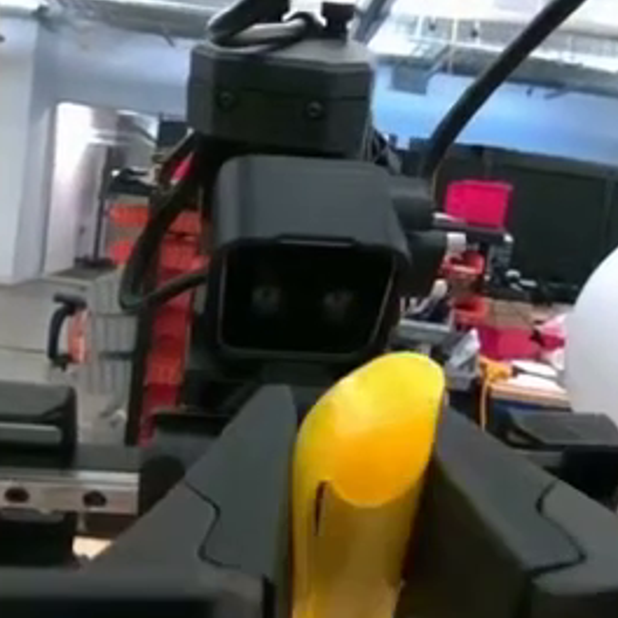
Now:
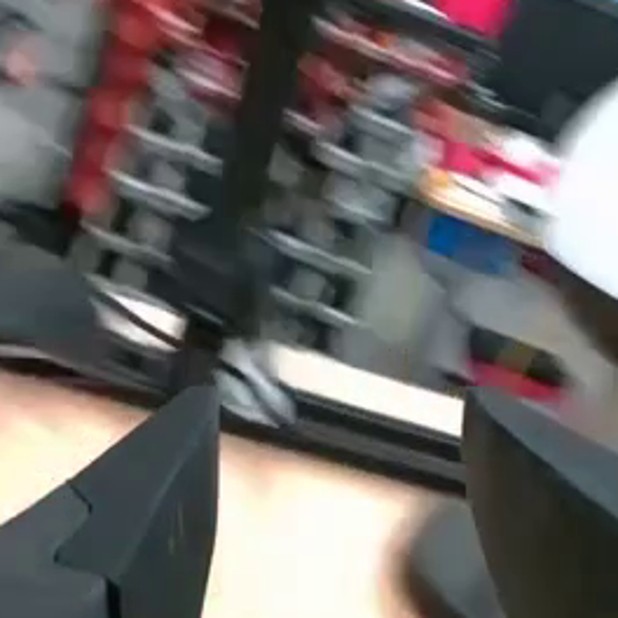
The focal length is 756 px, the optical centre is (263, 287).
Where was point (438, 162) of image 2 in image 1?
[488, 353]
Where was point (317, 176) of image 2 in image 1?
hidden
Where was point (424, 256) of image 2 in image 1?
hidden
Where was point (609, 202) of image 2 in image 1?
out of view
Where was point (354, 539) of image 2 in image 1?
out of view
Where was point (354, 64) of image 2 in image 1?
hidden
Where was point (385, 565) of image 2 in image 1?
out of view
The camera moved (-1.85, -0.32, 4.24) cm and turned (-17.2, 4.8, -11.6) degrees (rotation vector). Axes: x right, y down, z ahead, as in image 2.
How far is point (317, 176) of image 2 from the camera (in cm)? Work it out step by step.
Match in image 1: hidden, so can't triangulate
Depth by eye ≈ 223.2 cm
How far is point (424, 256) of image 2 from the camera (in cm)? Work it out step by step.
Match in image 1: hidden, so can't triangulate
Depth by eye ≈ 278.5 cm
